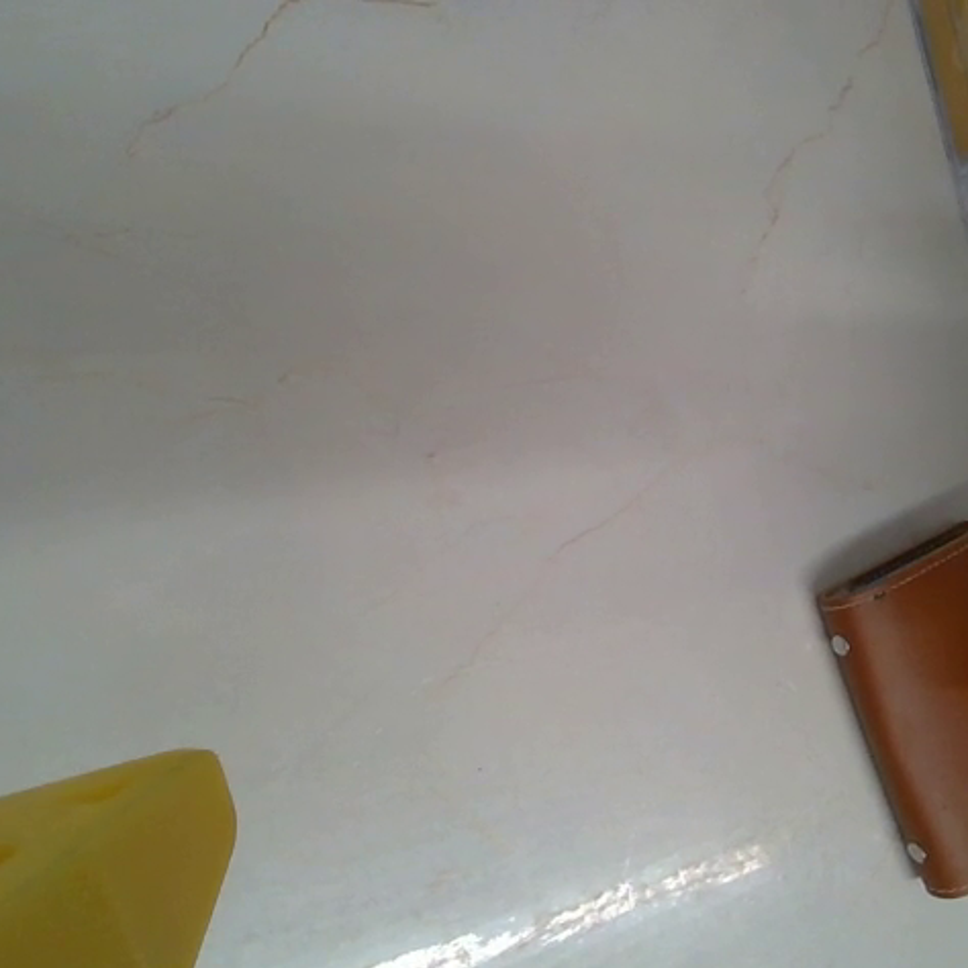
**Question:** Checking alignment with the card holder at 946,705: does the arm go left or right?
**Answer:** Easy: right.

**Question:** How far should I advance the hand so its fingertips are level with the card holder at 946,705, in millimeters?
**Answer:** Approx. 133 millimeters.

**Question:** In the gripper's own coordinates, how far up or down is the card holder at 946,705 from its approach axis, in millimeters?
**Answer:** Shift 102 millimeters down.

